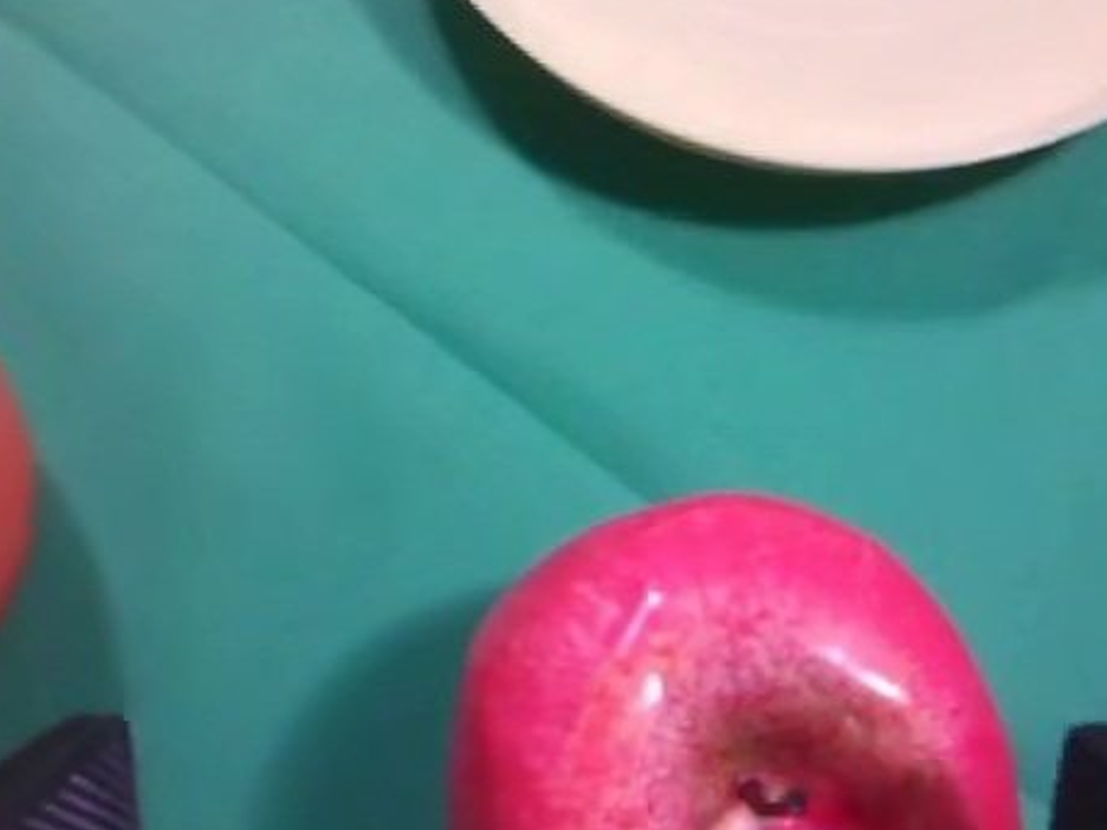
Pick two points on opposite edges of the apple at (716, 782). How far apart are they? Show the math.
Actual size ≈ 6.7 cm
Edge pixels: (450, 782), (1015, 782)
Apparent size = 1015 − 450 = 565 px
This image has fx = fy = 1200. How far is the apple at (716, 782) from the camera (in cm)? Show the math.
Distance = focal length × actual size / apparent size = 1200 × 6.7 / 565 = 14.2 cm
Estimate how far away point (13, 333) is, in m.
0.216
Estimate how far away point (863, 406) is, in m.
0.219
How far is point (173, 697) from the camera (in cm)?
20.3
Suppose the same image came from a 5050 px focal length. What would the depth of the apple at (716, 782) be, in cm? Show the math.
Distance = focal length × actual size / apparent size = 5050 × 6.7 / 565 = 59.9 cm
